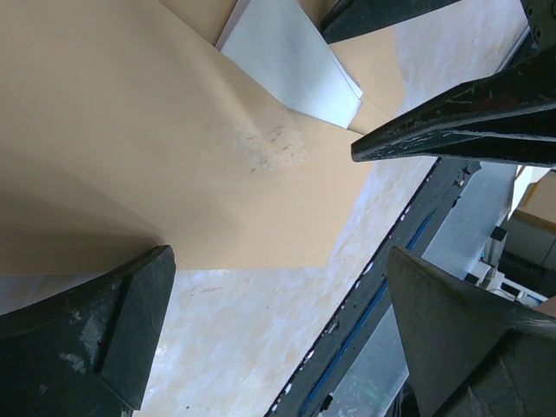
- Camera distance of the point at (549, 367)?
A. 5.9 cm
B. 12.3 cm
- A.
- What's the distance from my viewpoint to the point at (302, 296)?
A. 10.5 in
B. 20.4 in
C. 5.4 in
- A.
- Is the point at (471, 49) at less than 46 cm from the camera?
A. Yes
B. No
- A.
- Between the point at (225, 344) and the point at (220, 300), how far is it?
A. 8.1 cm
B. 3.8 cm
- B.
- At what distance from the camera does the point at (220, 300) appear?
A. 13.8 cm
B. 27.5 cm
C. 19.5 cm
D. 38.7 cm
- C.
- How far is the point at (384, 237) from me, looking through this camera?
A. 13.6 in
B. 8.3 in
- A.
